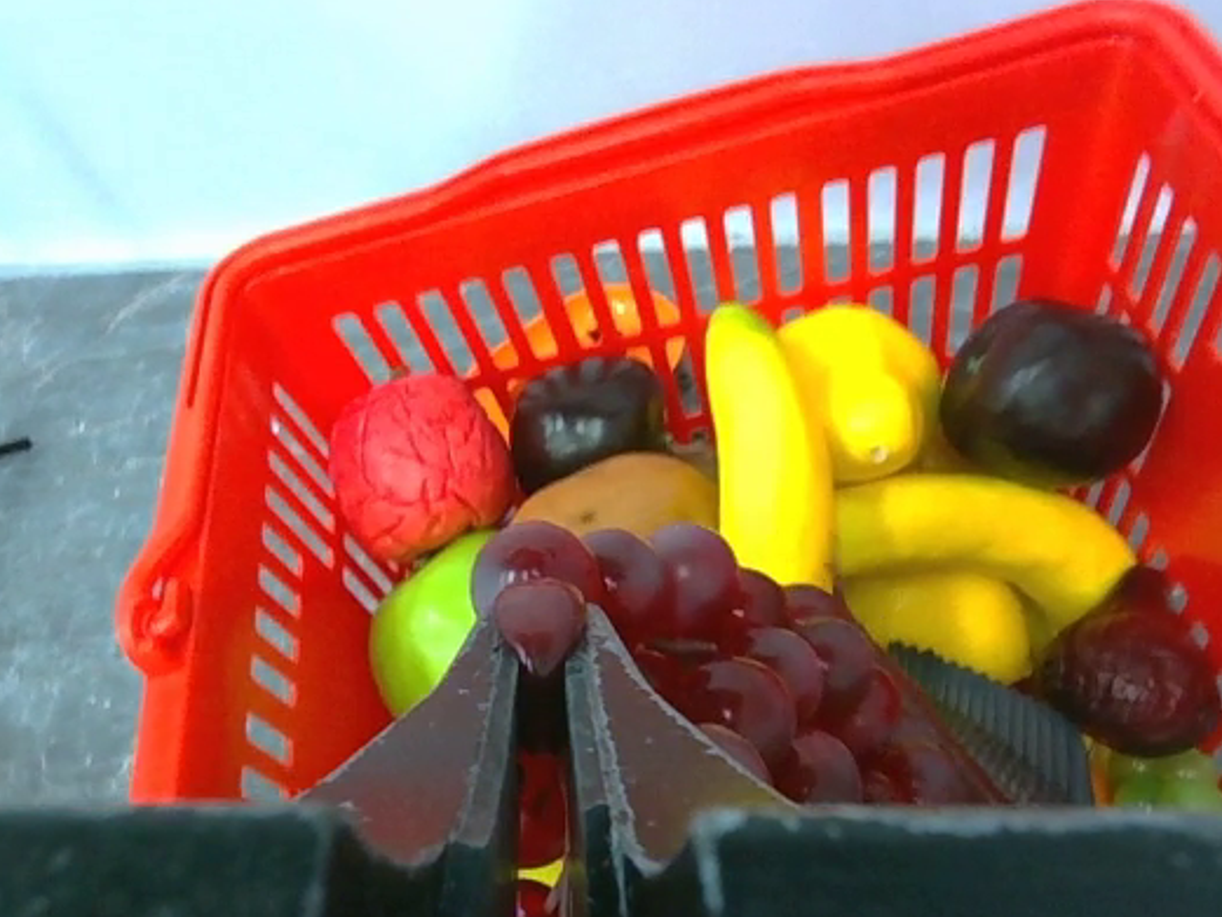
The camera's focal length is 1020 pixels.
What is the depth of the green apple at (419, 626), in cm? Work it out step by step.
Real size ≈ 6.3 cm
Edges: (381, 691), (477, 531)
Size in the image = √((477 − 381)² + (691 − 531)²) = 187 px
Depth = focal length × real size / size in the image = 1020 × 6.3 / 187 = 34.4 cm
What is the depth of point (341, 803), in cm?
7.9
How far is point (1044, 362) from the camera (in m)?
0.309
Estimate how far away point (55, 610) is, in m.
0.608
